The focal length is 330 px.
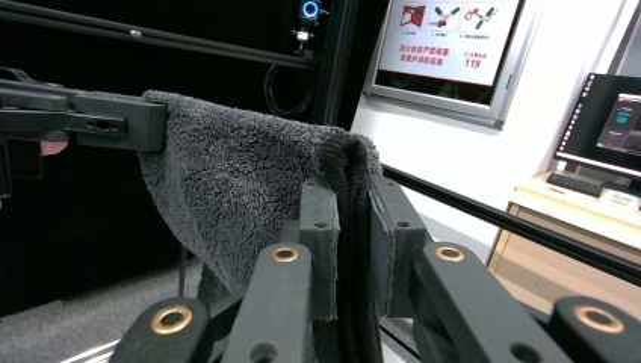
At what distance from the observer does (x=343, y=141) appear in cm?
9.7

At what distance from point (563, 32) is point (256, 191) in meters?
1.360

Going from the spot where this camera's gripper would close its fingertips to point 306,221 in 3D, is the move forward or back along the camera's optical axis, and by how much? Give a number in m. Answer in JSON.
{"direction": "back", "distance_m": 0.032}

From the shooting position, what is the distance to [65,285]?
1156 mm

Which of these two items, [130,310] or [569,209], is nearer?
[569,209]

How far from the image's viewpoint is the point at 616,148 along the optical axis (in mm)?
1257

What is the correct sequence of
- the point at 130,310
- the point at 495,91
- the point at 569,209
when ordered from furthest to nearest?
the point at 130,310, the point at 495,91, the point at 569,209

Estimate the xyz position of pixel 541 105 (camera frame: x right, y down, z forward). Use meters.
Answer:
(0.750, -0.257, 1.102)

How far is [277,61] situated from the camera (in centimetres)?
120.9

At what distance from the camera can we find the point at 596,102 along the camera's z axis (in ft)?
4.218

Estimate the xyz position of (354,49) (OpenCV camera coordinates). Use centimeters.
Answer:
(14.1, -53.8, 133.8)

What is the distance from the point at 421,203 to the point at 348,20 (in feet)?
2.629

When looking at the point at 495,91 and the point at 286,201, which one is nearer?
the point at 286,201

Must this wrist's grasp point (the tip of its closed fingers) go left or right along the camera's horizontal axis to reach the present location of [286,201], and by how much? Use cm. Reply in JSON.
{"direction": "left", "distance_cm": 2.1}

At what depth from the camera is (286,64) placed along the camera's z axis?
4.060 ft

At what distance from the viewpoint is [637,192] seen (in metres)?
1.256

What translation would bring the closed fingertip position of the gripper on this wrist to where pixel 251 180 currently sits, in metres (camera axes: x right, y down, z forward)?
(-0.038, -0.007, 0.027)

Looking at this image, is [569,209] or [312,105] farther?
[312,105]

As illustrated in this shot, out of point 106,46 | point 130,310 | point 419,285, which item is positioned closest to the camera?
point 419,285

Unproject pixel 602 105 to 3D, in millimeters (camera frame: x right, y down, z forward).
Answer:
(1104, -297, 1274)

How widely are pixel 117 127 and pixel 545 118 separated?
1.385 metres

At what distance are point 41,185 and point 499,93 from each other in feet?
4.923

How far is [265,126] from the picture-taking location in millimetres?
132

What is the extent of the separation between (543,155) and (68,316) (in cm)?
191.1

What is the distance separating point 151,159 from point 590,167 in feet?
5.408

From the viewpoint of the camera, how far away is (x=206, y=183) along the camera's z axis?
0.162m

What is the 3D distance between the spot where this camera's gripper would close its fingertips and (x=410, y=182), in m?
1.029
